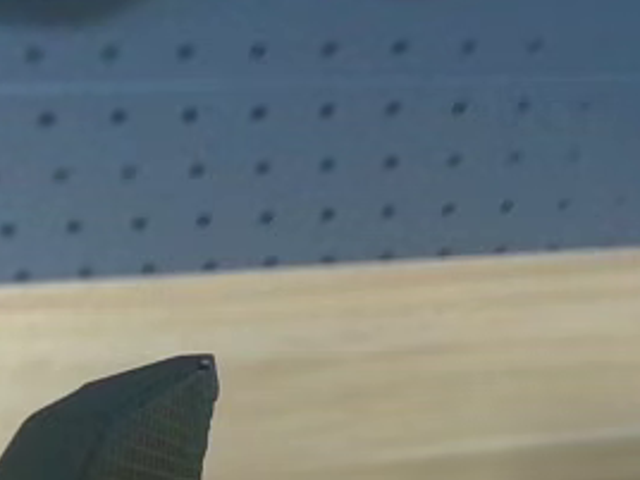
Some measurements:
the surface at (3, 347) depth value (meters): 0.36
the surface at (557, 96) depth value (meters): 0.34
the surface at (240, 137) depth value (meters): 0.34
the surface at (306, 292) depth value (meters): 0.39
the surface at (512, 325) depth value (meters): 0.37
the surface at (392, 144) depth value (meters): 0.35
